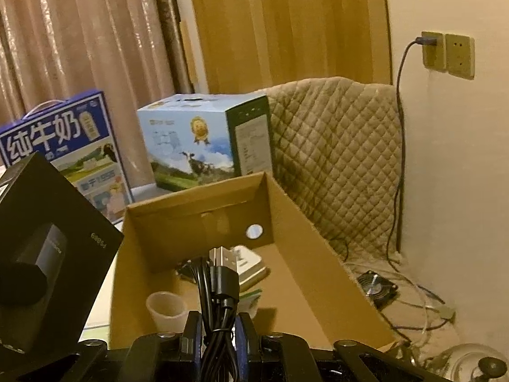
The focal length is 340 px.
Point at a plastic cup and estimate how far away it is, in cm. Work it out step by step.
Position in the image: (166, 311)
Opposite edges: (152, 319), (186, 304)
Apparent size = sqrt((186 - 152)^2 + (319 - 304)^2) = 37 px
Physical size: about 4.3 cm
Distance = focal length * physical size / apparent size = 340 * 4.3 / 37 = 39.5 cm
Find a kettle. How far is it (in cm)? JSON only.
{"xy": [482, 371], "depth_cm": 36.7}
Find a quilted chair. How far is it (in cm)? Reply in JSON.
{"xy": [335, 172], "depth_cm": 80.3}
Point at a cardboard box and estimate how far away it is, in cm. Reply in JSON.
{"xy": [313, 271], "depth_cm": 37.6}
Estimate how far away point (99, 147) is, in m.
0.61
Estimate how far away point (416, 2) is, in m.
0.53
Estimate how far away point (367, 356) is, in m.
0.08
